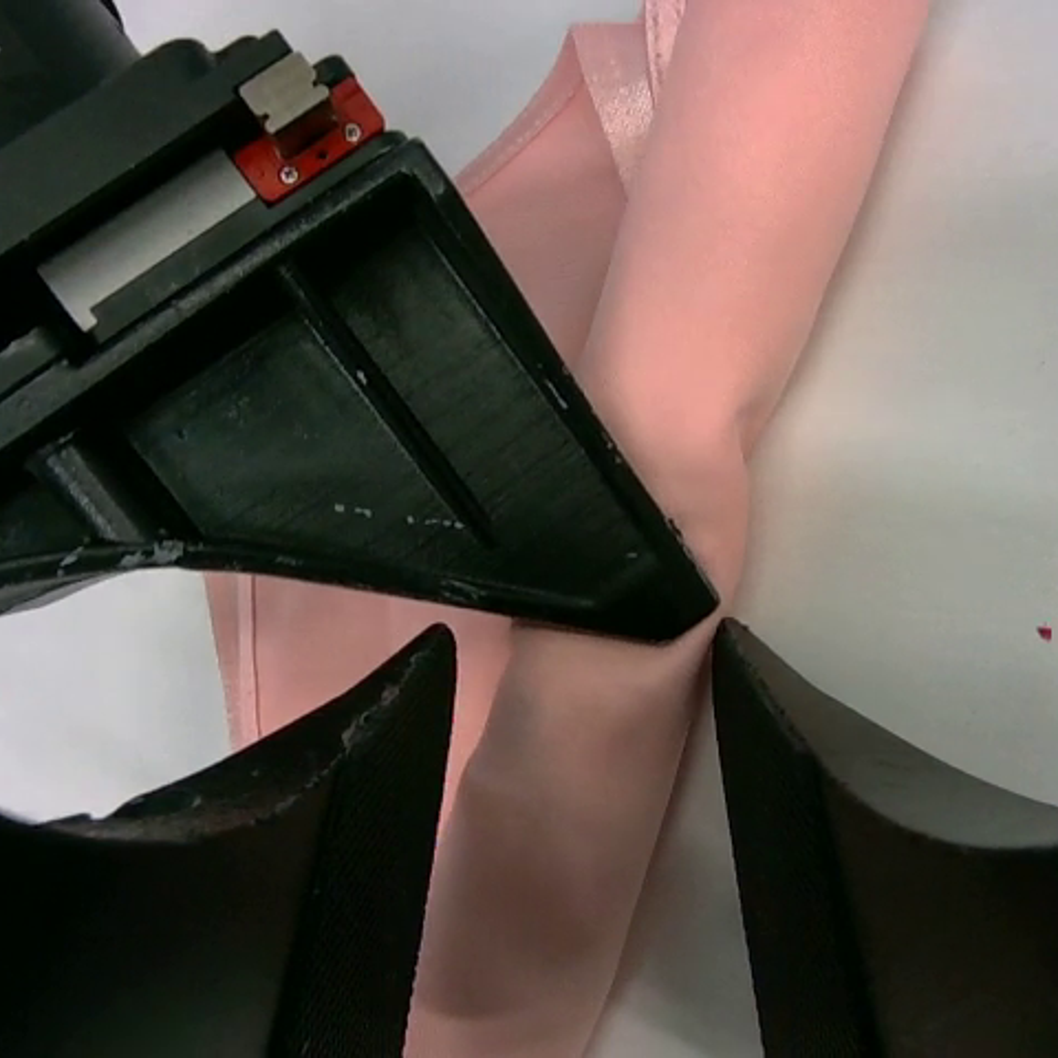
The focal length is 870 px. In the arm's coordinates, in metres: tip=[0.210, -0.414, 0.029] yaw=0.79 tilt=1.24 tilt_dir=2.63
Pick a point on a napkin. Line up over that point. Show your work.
Napkin: pixel (750, 223)
Where the gripper would land: (577, 640)
Gap right in the picture ≈ 0.039 m
Gap up in the picture ≈ 0.063 m
Picture right, in the arm's axes = (cos(yaw), sin(yaw)) = (cos(0.79), sin(0.79)) = (0.704, 0.710)
Picture up, in the arm's axes = (-sin(yaw), cos(yaw)) = (-0.710, 0.704)
Move = gap right × picture right + gap up × picture up = 0.039 × (0.704, 0.710) + 0.063 × (-0.710, 0.704) = (-0.017, 0.072) m
New position = tip + move = (0.210, -0.414) + (-0.017, 0.072) = (0.193, -0.342) m
Distance to move = √((-0.017)² + 0.072²) = 0.074 m
Lined up before moving (within 0.02 m)? 0.074 ≥ 0.02, so no
